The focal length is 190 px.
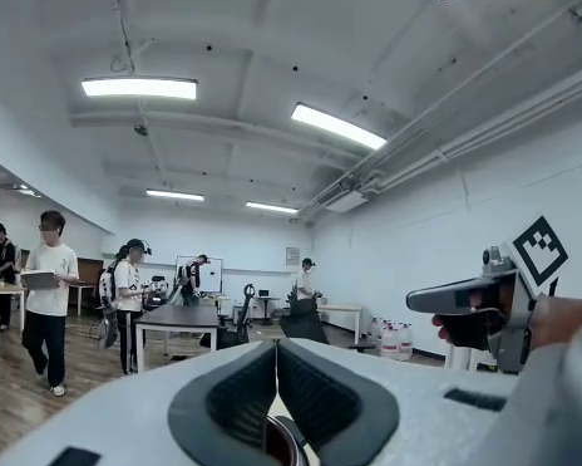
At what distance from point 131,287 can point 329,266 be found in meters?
4.496

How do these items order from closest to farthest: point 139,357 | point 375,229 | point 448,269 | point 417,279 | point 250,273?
point 139,357, point 448,269, point 417,279, point 375,229, point 250,273

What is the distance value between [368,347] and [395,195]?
300.8 cm

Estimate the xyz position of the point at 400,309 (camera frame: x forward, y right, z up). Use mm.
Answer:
(2975, 1958, -1314)

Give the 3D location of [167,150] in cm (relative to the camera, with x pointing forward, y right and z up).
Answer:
(308.6, -234.4, 165.1)

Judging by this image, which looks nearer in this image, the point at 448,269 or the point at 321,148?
the point at 448,269

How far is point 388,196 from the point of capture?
11.996ft

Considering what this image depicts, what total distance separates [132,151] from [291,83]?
3.229 meters

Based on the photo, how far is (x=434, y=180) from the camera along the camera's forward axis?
2.758m

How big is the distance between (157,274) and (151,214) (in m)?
1.642

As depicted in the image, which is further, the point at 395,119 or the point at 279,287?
the point at 279,287

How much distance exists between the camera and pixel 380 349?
2.796 meters

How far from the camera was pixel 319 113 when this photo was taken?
1.840m

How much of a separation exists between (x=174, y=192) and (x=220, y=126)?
178.9 cm

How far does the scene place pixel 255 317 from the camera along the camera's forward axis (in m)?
4.908

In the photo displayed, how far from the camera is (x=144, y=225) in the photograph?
4188mm

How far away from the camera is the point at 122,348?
128.4 centimetres

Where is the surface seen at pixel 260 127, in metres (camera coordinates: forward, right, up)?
(2.748, -0.453, 1.656)

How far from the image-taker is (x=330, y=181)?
4.378 m

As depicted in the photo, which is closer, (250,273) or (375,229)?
(375,229)

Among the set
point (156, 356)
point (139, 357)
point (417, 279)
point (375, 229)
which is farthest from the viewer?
point (375, 229)

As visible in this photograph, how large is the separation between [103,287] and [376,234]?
4.443m

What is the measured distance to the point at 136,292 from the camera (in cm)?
150.4
